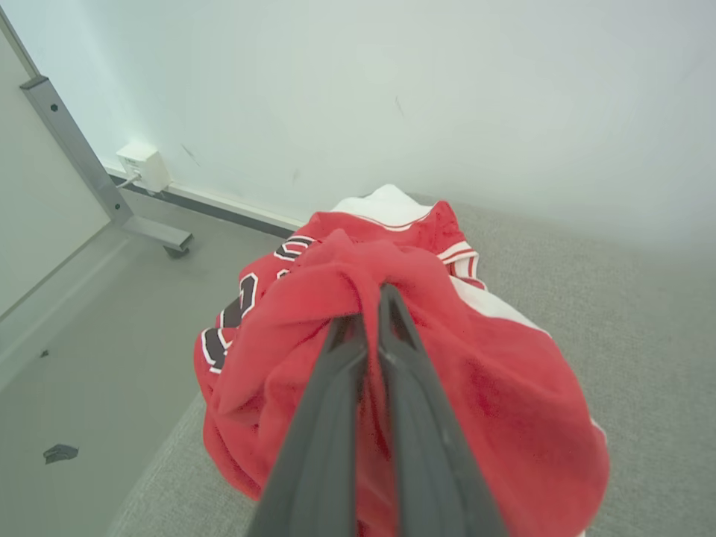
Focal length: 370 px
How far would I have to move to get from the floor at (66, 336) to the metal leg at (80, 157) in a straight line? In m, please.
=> 0.358 metres
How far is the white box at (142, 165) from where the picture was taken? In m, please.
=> 0.762 metres
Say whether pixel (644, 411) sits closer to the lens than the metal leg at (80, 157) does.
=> yes
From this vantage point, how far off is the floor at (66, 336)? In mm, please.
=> 706 millimetres
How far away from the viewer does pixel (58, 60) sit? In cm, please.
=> 67.6 centimetres
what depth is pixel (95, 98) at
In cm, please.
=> 71.2 centimetres
